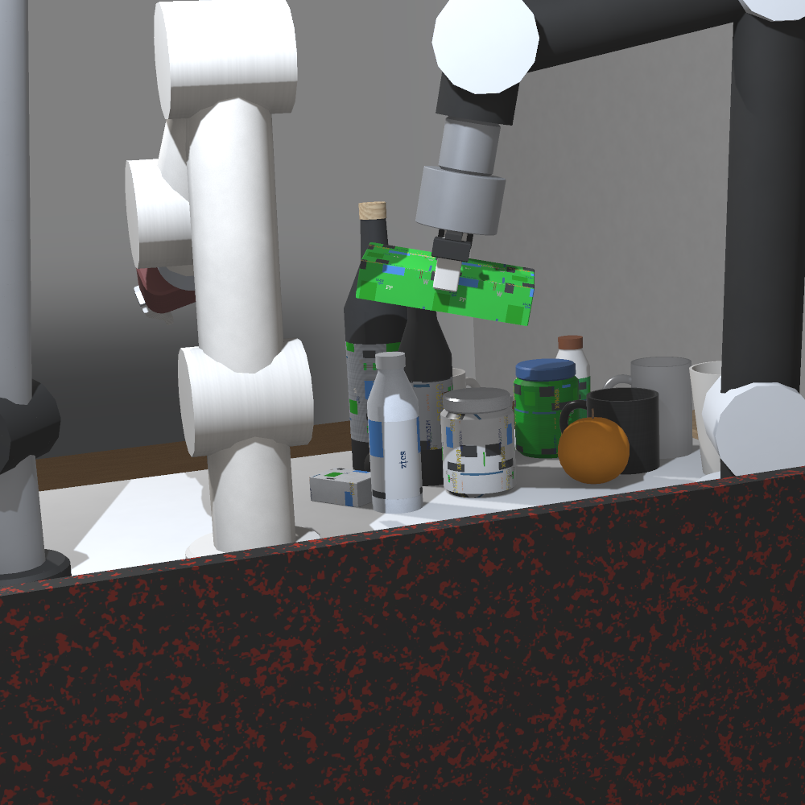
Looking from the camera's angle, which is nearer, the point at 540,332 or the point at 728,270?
the point at 728,270

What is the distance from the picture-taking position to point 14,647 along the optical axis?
93.6 centimetres

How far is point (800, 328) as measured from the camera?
139.1 centimetres

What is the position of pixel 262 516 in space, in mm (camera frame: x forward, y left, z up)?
(1285, 120, -97)

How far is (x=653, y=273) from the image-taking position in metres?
5.673

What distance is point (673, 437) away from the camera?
5.552 feet

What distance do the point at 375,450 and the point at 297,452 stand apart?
440.7 cm

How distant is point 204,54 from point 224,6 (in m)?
0.050

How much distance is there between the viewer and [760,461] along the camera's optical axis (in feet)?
4.537

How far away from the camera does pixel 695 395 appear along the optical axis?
1.600 m

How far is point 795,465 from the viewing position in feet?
4.532

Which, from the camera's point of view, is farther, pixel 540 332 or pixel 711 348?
pixel 540 332

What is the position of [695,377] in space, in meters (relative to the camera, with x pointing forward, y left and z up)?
(1.590, -0.308, 0.027)

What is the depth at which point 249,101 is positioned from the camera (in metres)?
1.207

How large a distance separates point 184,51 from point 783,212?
552 millimetres

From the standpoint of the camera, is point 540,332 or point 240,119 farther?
point 540,332

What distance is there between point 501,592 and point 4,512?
455 mm
